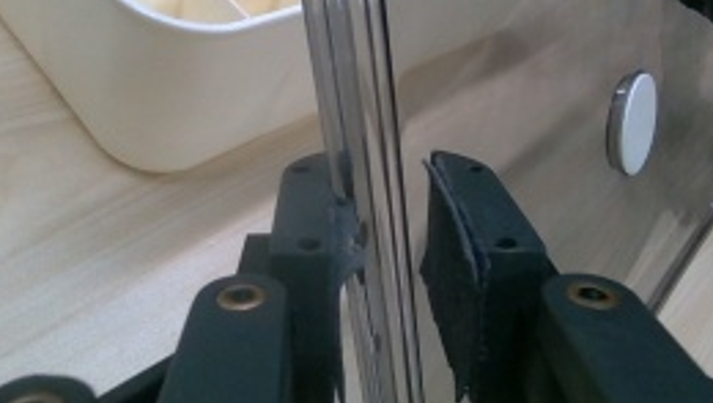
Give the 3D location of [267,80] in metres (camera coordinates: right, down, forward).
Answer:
(-0.031, -0.041, 0.201)

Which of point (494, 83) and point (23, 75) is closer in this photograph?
point (494, 83)

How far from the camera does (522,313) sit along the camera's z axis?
3.12 inches

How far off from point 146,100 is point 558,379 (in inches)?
6.01

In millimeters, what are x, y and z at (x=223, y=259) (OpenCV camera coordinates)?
(-47, 20, 209)

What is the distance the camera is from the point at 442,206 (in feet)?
0.31

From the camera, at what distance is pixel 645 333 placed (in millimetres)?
66

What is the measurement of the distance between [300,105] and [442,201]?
15.8 centimetres

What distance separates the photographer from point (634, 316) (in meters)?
0.07

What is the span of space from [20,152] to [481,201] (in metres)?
0.18

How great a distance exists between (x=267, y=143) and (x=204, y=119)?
5.2 centimetres

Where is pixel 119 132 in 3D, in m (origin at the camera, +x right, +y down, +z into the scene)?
(-0.081, -0.023, 0.199)

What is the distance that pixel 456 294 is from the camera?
3.41 inches

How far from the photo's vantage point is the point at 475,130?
0.17 m

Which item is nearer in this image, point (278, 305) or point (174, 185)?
point (278, 305)

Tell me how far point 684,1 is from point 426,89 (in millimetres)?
200

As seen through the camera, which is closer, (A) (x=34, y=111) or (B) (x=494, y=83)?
(B) (x=494, y=83)

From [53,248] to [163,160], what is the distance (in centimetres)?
4.6

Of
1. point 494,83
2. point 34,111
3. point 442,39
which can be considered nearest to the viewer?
point 442,39

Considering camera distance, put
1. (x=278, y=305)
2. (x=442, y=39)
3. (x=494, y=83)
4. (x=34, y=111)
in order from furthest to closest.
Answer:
1. (x=34, y=111)
2. (x=494, y=83)
3. (x=442, y=39)
4. (x=278, y=305)

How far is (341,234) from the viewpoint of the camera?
86 mm

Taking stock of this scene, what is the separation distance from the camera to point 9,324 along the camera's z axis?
170 mm

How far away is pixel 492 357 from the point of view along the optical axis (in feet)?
0.27
